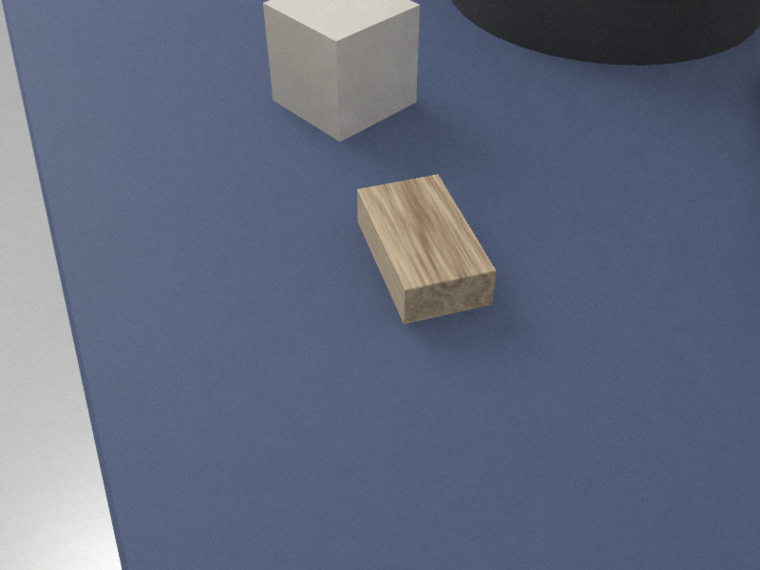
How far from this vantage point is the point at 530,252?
33.2 centimetres

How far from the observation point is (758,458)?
261mm

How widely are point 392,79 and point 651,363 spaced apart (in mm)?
187

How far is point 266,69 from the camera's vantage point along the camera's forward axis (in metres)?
0.44

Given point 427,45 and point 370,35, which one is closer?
point 370,35

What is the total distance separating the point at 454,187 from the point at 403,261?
0.08 meters

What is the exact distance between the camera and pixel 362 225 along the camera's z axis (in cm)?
33.8

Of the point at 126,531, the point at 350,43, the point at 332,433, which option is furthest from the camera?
the point at 350,43

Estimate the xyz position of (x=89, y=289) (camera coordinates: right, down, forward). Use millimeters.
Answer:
(-113, 2, 317)

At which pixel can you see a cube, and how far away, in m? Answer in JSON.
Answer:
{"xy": [343, 60], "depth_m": 0.363}

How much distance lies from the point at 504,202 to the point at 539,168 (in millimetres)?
31

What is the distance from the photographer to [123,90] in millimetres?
424

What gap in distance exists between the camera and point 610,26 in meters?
0.43

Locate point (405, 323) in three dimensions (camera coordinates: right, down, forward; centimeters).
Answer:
(0.9, 1.4, 30.3)

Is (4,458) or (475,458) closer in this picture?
(475,458)

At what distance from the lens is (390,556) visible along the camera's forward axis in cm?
23.7

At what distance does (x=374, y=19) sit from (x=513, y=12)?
11.4 cm

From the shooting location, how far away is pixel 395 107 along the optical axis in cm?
40.6
